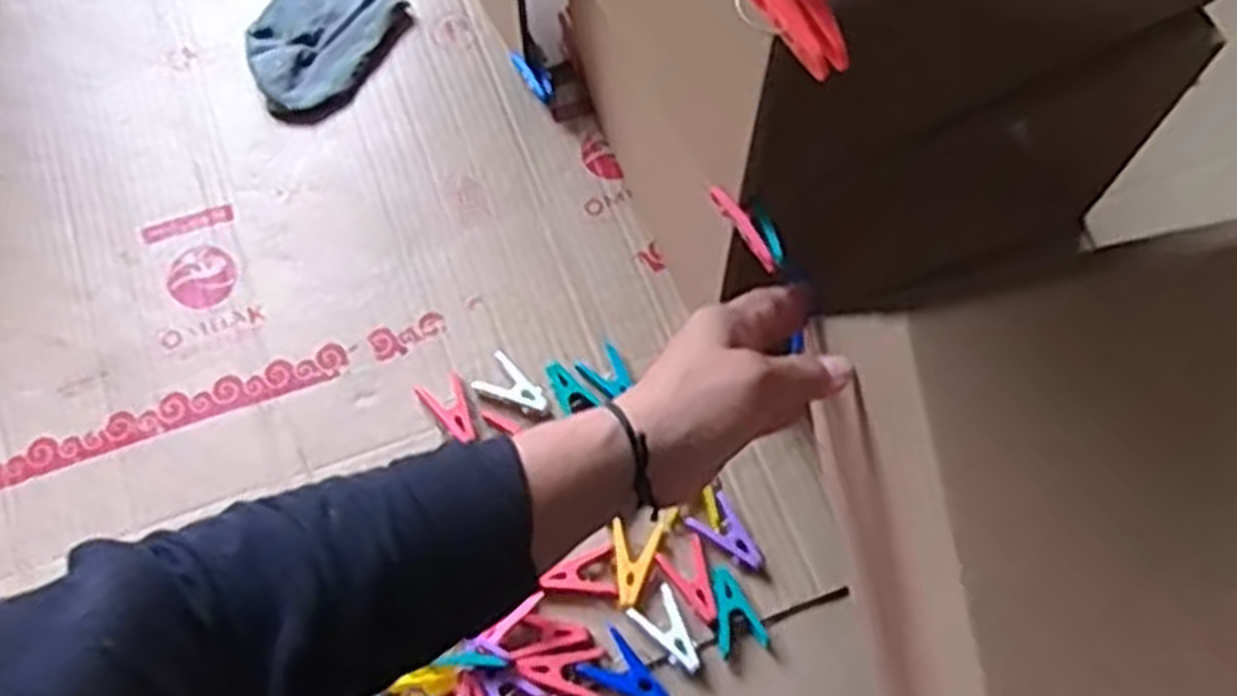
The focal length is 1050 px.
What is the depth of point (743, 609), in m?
0.649
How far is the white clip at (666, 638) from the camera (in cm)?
64.8
